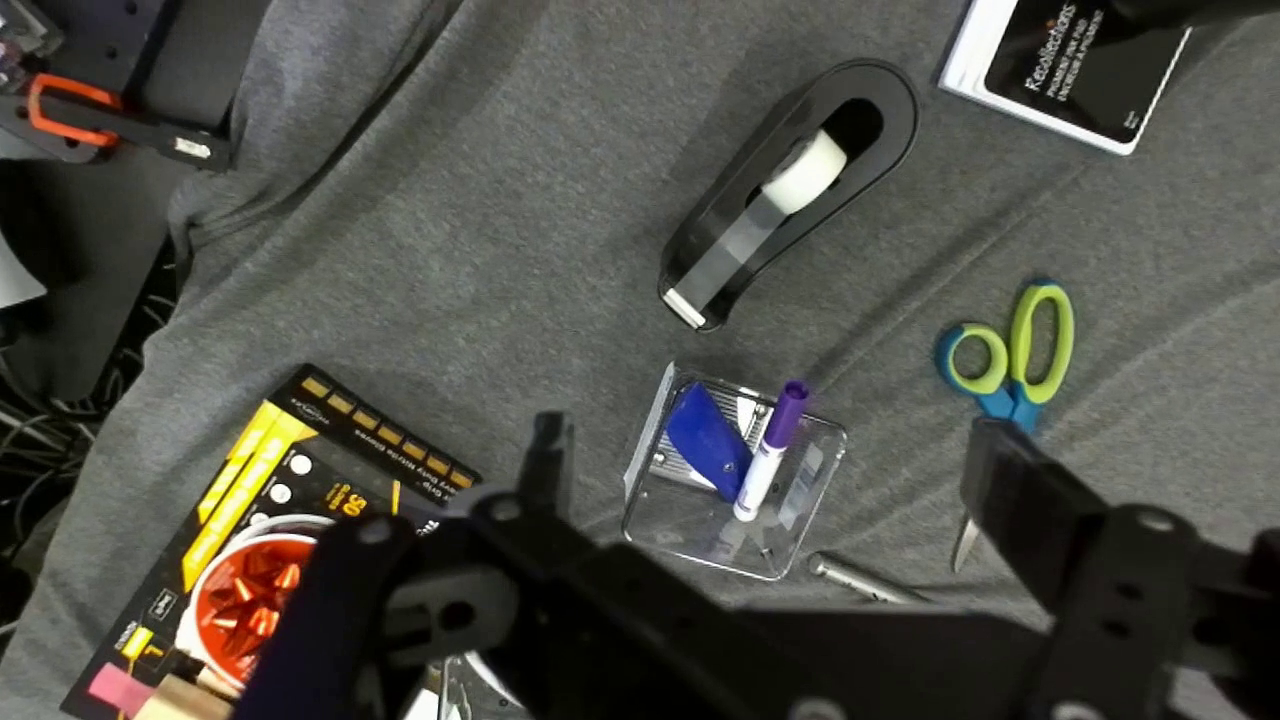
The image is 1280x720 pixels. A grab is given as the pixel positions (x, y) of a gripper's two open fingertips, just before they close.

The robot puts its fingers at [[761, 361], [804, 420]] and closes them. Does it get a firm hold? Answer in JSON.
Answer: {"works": false, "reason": "misses"}

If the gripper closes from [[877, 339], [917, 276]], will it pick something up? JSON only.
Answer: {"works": false, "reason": "too_narrow"}

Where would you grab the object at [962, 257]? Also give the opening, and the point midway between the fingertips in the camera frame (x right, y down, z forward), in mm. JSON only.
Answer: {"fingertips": [[903, 273], [930, 306]], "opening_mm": 29, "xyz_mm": [172, -46, 455]}

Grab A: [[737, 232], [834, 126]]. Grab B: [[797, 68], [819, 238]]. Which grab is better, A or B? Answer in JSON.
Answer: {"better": "B", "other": "too_narrow"}

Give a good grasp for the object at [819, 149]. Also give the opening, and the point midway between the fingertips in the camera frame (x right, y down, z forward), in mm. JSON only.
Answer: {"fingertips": [[722, 147], [818, 243]], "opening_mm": 76, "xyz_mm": [72, -92, 401]}

